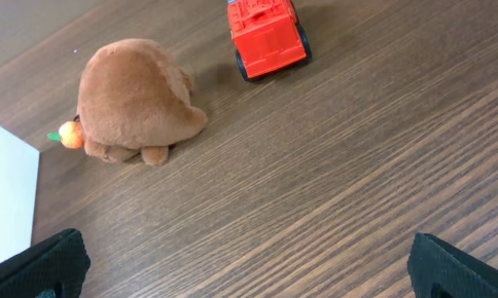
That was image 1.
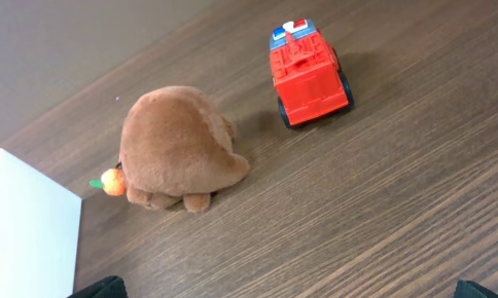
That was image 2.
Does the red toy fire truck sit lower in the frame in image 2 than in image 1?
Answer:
yes
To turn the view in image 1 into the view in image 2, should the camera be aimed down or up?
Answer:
up
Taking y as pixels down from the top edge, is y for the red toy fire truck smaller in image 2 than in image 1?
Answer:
no
